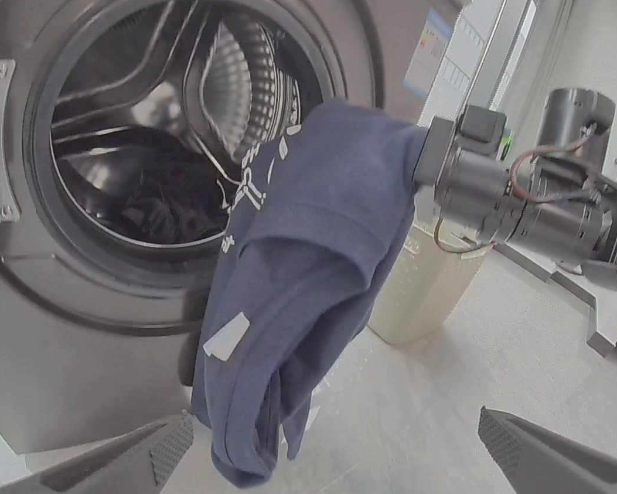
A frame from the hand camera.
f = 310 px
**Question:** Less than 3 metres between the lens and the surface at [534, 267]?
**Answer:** yes

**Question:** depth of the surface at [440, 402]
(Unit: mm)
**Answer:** approx. 675 millimetres

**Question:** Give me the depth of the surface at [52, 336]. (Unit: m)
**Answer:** approx. 0.267 metres

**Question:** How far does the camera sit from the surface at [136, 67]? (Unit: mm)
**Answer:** approx. 409 millimetres

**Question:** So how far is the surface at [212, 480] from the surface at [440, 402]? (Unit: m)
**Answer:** approx. 0.568 metres

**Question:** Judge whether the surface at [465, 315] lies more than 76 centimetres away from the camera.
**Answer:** yes

